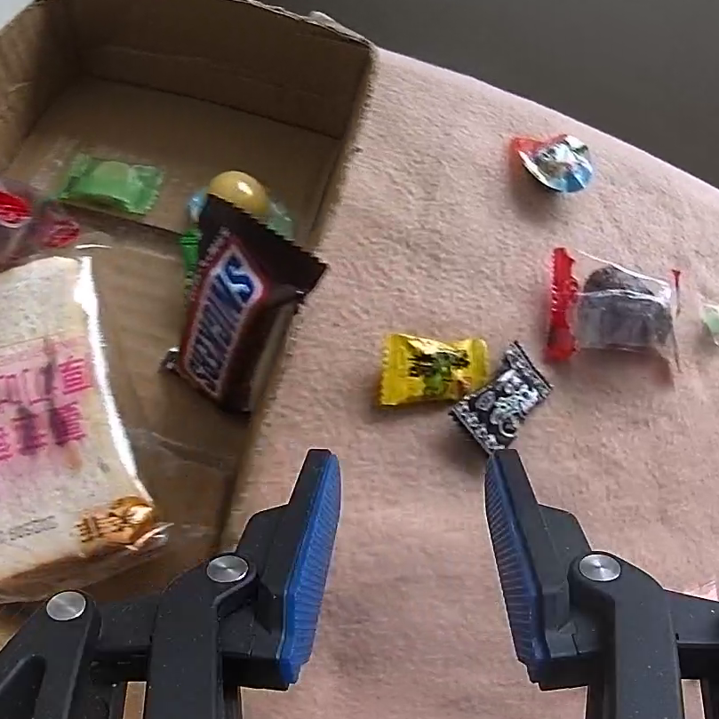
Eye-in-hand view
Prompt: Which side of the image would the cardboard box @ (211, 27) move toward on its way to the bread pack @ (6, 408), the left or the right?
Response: Left

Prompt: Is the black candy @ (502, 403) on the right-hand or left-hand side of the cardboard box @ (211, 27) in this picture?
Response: Right

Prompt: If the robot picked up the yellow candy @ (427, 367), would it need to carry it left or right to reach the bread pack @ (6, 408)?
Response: Left

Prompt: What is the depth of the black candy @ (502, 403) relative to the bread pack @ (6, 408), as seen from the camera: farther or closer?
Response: Farther

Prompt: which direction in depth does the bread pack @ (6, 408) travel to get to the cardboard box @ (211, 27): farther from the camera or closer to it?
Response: Farther

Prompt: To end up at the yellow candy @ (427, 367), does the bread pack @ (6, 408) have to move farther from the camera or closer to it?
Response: Farther

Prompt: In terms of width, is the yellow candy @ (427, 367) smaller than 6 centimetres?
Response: Yep

